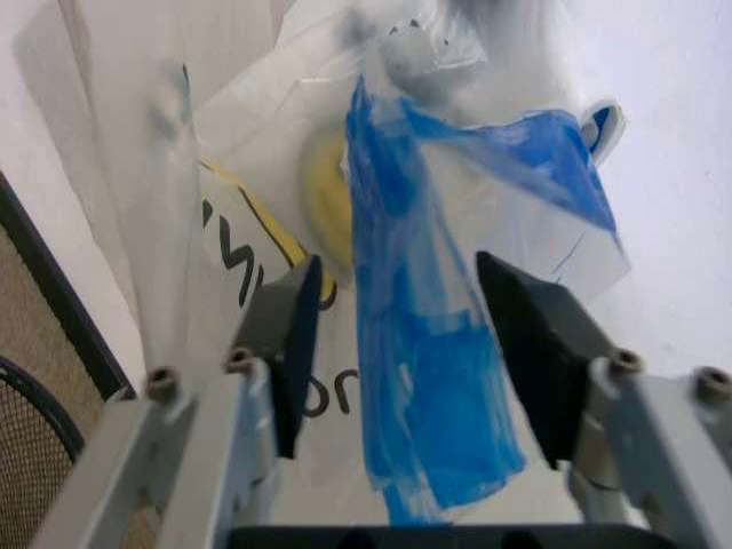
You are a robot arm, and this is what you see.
the point at (693,223) depth value: 0.247 meters.
the point at (54,71) depth value: 0.516 meters.
closest to lens, the point at (255,206) or the point at (699,38): The point at (699,38).
camera depth of the point at (611,262): 0.267 meters.
the point at (57,251) distance from lens: 0.548 meters.
the point at (706,173) camera depth: 0.242 meters.
